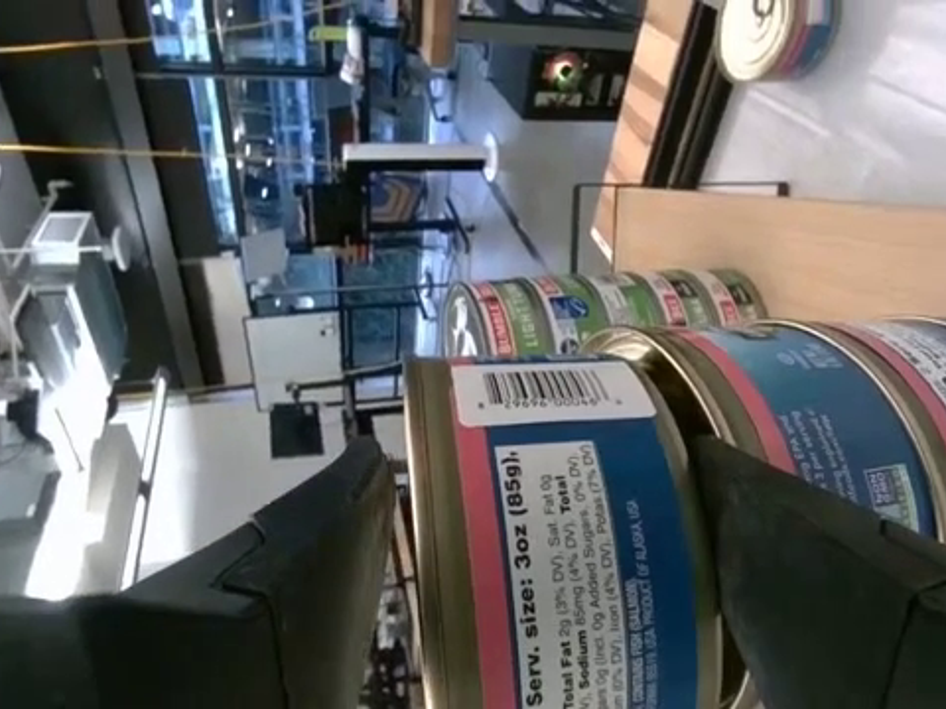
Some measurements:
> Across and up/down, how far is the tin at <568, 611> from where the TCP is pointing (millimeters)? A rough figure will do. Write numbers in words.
Right by two millimetres, down by seven millimetres
